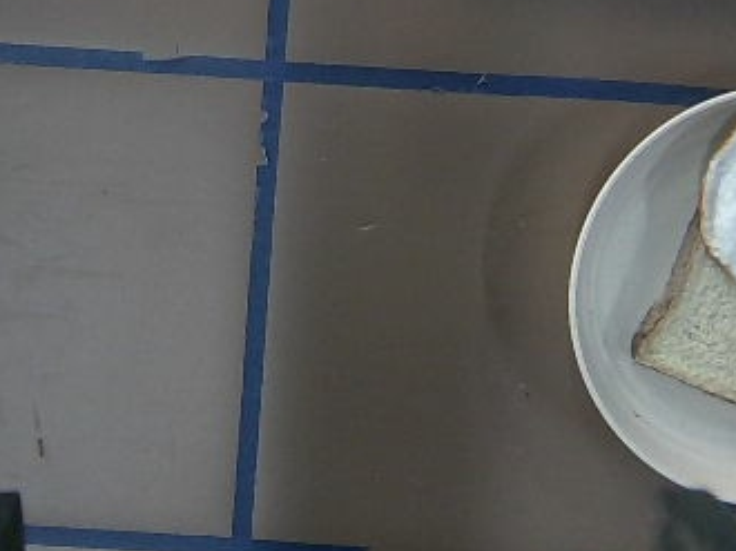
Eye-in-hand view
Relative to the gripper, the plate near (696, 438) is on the right.
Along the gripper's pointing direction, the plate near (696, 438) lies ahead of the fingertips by 13.0 in.
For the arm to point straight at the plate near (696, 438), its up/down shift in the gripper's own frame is 4.7 in down.
